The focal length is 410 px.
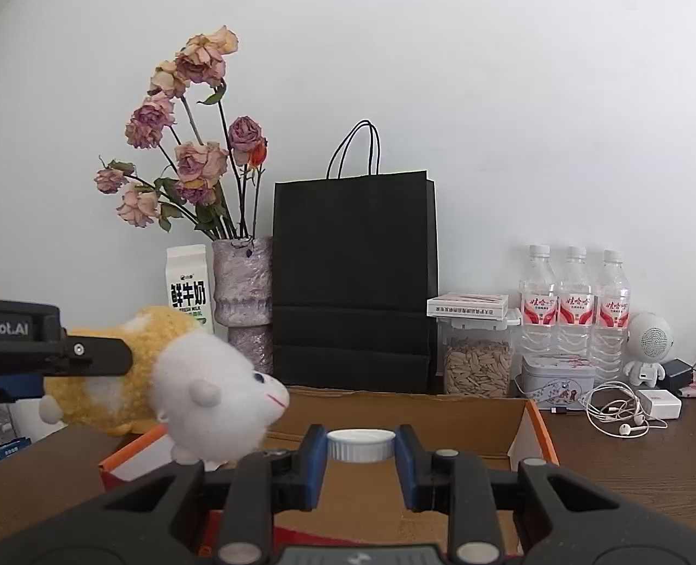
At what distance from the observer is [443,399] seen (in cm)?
38.8

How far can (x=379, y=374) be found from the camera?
0.594 metres

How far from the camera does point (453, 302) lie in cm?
49.5

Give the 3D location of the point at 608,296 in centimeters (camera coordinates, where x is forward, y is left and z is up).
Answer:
(53.7, -40.3, -1.0)

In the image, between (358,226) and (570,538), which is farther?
(358,226)

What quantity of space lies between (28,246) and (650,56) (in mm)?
1773

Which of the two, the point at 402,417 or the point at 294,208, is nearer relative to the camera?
the point at 402,417

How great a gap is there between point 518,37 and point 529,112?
15.5cm

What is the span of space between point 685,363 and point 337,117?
29.70 inches

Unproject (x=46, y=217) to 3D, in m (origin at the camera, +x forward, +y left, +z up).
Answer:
(1.033, 0.969, 0.248)

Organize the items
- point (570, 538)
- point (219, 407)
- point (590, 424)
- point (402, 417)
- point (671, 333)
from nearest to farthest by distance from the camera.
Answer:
point (570, 538) → point (219, 407) → point (402, 417) → point (590, 424) → point (671, 333)

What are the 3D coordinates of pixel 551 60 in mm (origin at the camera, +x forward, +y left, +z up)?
(568, -345, 404)

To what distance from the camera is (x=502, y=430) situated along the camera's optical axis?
1.220 feet

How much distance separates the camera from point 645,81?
1.680 feet

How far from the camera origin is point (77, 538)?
4.6 cm

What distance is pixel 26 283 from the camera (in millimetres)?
1106

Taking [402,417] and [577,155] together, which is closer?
[402,417]

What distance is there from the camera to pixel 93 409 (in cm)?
16.7

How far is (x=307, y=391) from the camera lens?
43.0 cm

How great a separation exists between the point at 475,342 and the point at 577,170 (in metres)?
0.340

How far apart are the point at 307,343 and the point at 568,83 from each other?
2.074 feet

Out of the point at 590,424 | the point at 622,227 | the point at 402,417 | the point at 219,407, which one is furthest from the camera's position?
the point at 622,227

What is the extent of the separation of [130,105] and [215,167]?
0.550m
